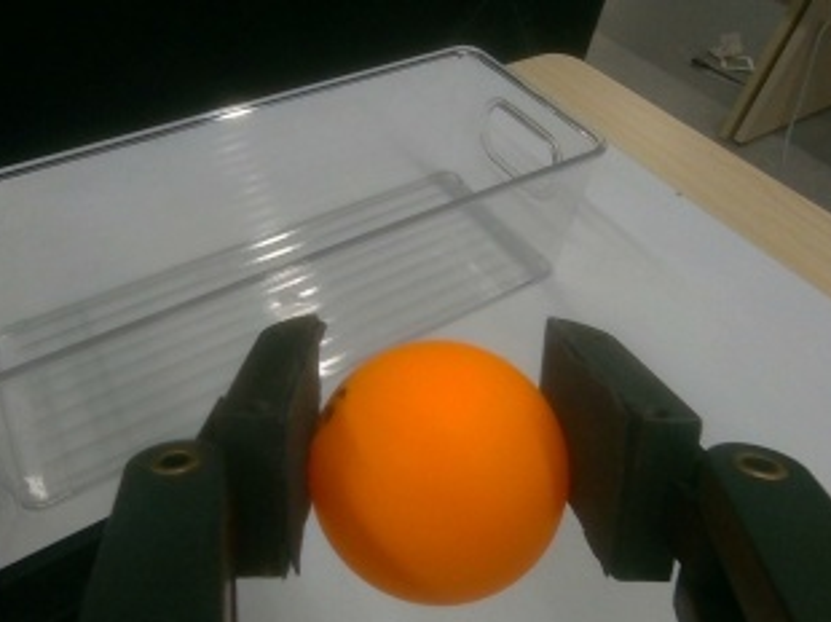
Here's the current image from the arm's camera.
What's the actual width across the orange ball? Measure in mm. -> 37 mm
